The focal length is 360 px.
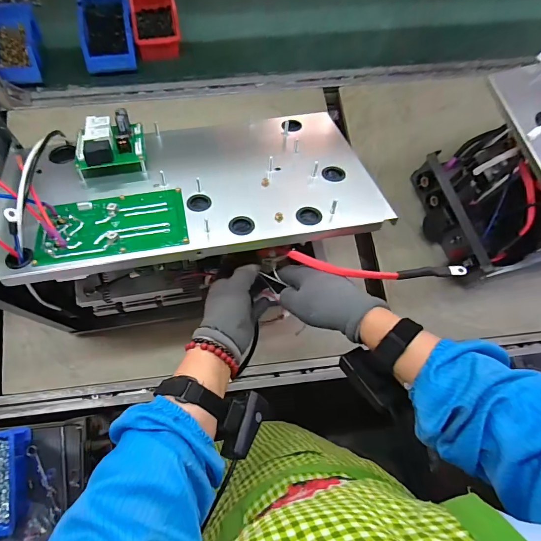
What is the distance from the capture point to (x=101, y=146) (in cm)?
44.4

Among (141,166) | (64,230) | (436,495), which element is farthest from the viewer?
(436,495)

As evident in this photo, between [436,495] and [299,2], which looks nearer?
[299,2]

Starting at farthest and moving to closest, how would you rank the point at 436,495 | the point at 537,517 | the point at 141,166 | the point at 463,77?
the point at 436,495, the point at 463,77, the point at 141,166, the point at 537,517

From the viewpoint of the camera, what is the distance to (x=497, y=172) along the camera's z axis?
719 millimetres

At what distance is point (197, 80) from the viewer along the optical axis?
828 millimetres

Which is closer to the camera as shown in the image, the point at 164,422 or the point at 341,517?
the point at 341,517

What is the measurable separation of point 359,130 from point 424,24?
13.62 inches

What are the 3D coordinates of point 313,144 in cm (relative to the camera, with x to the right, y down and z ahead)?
(5.3, -17.1, 52.5)

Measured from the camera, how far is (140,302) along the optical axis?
58.4 cm

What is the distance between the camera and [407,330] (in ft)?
1.287

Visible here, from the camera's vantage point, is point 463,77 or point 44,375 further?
point 463,77

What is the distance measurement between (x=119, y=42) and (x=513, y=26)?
0.950 metres

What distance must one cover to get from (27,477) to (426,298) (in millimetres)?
792

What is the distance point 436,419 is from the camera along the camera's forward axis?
0.331 meters

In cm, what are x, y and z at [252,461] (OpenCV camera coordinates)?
(-3.1, 28.9, 51.7)

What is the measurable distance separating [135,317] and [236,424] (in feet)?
1.209

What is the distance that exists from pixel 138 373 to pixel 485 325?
0.687 m

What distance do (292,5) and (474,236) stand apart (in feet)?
2.205

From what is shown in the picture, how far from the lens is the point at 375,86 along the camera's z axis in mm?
901

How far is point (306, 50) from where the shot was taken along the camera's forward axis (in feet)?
2.932

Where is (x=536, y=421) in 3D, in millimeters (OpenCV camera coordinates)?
(199, 117, 295)

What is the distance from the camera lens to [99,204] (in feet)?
1.394
